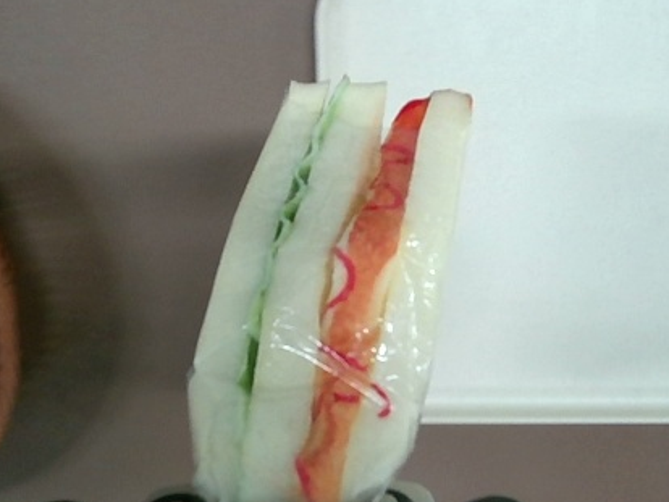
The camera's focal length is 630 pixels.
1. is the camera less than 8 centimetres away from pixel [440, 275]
No
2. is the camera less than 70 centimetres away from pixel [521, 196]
Yes
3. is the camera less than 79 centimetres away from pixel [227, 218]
Yes
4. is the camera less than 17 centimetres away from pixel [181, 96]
No
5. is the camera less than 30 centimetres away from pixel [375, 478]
Yes
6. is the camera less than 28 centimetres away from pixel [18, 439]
No
